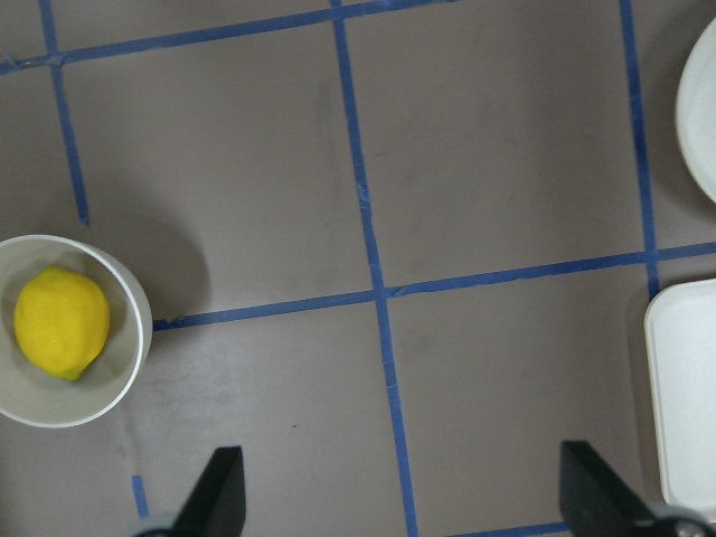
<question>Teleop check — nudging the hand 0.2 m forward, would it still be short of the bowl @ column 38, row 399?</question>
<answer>Yes</answer>
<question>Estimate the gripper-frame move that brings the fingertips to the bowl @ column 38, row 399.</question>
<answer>Go 27.6 cm left, 7.9 cm down and 25.6 cm forward.</answer>
